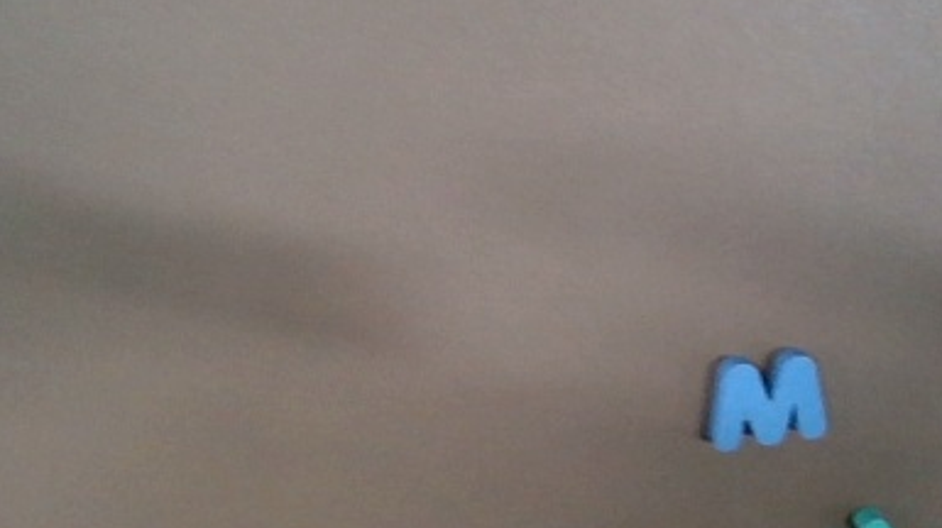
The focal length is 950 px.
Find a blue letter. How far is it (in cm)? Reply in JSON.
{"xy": [754, 407], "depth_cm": 31.1}
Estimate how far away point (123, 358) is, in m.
0.28
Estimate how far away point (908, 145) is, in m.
0.30
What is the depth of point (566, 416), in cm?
31.1
